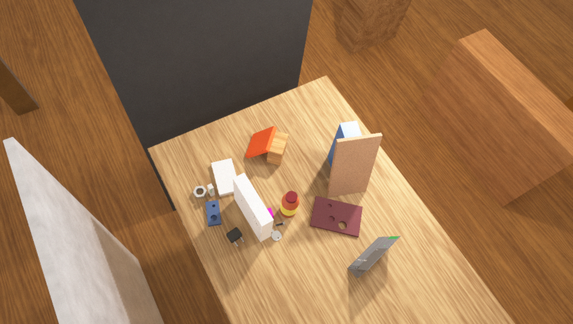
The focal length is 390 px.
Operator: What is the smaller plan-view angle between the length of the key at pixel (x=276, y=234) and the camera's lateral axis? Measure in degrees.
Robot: 53°
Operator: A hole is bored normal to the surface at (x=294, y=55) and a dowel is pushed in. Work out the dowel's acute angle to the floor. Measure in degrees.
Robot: 0°
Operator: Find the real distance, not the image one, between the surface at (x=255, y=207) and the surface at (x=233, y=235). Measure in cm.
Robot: 13.3 centimetres
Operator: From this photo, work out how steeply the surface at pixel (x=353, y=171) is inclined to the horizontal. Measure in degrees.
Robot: 75°
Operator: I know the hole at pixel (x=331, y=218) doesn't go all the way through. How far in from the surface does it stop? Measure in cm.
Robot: 0.6 centimetres
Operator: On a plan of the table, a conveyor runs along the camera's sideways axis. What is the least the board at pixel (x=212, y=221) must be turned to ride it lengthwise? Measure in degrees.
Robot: 79°
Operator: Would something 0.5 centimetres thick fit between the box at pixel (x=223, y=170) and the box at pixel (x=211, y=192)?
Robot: yes
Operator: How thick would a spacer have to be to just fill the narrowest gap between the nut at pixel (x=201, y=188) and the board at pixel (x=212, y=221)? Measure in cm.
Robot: 1.5 centimetres
